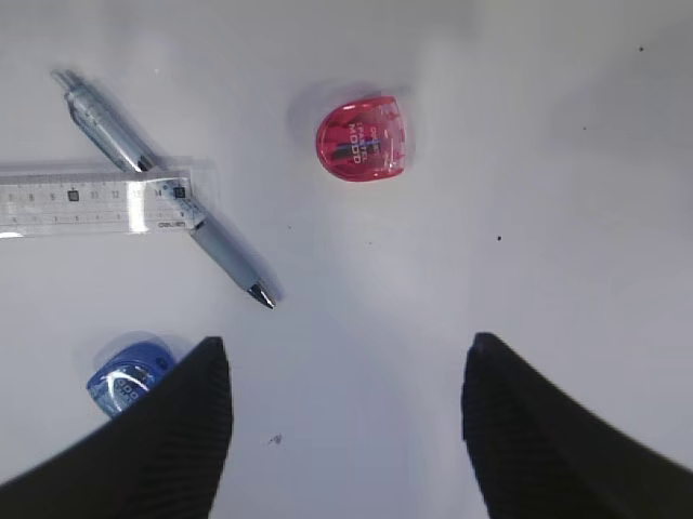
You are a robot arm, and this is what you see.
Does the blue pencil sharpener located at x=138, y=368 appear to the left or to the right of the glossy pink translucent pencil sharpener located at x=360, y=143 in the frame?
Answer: Left.
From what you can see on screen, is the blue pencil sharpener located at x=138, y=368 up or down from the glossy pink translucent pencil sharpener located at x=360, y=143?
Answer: Down.
